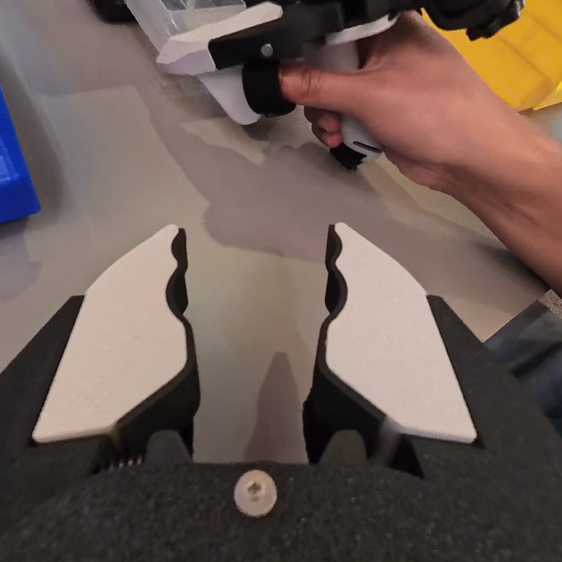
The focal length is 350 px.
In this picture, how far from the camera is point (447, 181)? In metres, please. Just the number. 0.222
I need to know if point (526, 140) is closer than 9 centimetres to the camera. no
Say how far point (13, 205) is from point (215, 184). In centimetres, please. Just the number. 11.2
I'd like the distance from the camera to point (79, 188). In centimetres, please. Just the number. 19.1
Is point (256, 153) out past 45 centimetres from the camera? no
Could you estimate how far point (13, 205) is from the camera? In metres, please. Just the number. 0.143
